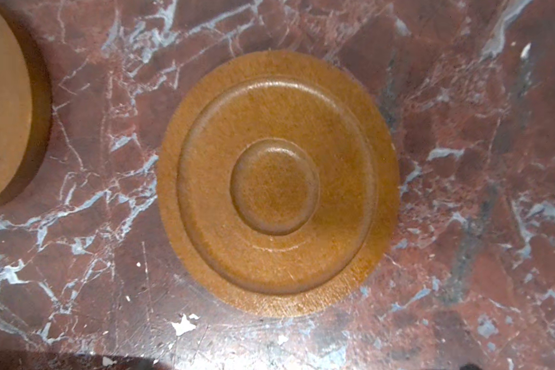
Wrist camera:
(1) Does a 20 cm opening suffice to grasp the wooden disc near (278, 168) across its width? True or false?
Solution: True.
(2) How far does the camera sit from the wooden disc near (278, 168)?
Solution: 14.8 cm.
